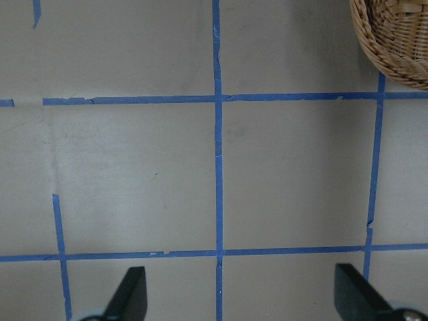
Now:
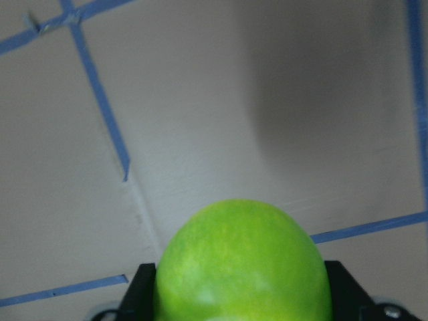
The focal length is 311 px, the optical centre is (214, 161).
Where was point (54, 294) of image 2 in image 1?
out of view
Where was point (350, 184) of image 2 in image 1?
[237, 61]
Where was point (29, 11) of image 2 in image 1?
out of view
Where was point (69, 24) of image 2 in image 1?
out of view
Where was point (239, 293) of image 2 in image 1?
out of view
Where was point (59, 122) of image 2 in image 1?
out of view
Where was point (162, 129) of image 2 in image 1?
out of view
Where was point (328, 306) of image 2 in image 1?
on the gripper
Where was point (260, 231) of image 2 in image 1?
out of view
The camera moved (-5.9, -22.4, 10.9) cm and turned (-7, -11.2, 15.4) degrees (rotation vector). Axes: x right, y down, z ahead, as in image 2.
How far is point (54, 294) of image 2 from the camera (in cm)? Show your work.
Same point in image 1: out of view, so can't triangulate
Depth by eye ≈ 37.4 cm
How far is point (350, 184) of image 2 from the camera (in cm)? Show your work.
Same point in image 1: (237, 61)
Lens distortion: small
With the camera's turn undone = (237, 61) rotated by (7, 11.2, -15.4) degrees = (266, 3)
Parallax in y = 3 − 184 = -181 px
Pixels from centre = 3 − 161 = -158 px
Depth = (focal length × move down − pixels from centre × move ahead) ÷ parallax = (311 × (-22.4) − (-158) × 10.9) ÷ (-181) = (-6966.4 − (-1722.2)) ÷ (-181) = -5244.2 ÷ (-181) = 29.0 cm
